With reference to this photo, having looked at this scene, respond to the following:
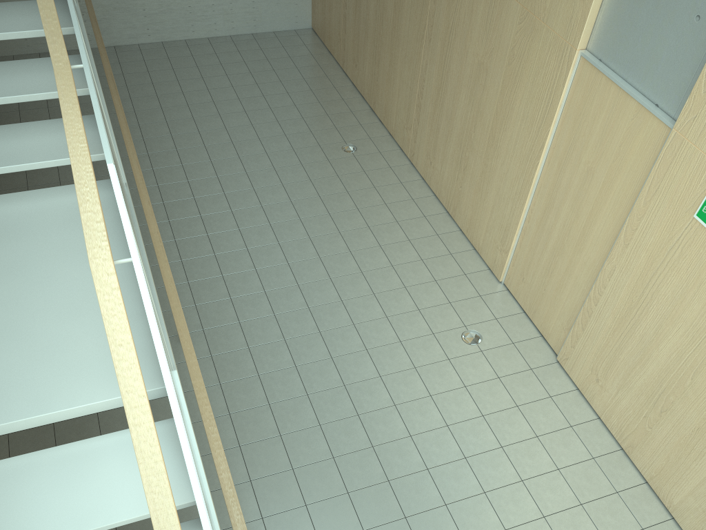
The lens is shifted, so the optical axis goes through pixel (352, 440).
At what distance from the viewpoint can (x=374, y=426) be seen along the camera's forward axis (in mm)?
4655

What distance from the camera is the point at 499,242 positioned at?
5.54 m

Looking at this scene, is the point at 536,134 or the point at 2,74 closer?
the point at 2,74

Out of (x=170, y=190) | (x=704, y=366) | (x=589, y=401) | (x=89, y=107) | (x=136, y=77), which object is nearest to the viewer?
(x=704, y=366)

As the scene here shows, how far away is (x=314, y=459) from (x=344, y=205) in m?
3.25

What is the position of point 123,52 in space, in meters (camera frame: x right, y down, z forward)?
(-3.12, -5.27, 7.97)

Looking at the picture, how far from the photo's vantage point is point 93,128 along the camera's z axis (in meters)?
3.72

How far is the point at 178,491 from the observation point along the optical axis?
2.62m

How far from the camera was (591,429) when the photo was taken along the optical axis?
476cm

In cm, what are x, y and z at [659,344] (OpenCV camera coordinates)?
(211, -66, 403)

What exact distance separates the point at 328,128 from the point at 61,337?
5.51m

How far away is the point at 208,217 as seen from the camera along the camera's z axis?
6.04 m

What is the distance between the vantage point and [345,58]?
7.84 meters

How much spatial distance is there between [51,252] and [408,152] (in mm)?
4846

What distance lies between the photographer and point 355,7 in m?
7.16

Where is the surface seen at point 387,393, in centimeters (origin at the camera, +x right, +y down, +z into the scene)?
(29, -39, 485)

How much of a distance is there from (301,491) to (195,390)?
1.10 meters

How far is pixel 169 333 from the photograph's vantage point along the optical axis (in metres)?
5.09

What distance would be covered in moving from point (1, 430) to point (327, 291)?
346 centimetres

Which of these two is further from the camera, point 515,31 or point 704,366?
point 515,31

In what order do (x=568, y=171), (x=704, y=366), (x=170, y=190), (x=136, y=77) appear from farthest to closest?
(x=136, y=77) → (x=170, y=190) → (x=568, y=171) → (x=704, y=366)

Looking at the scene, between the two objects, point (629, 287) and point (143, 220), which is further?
point (143, 220)

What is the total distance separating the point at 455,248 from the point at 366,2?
3384 millimetres
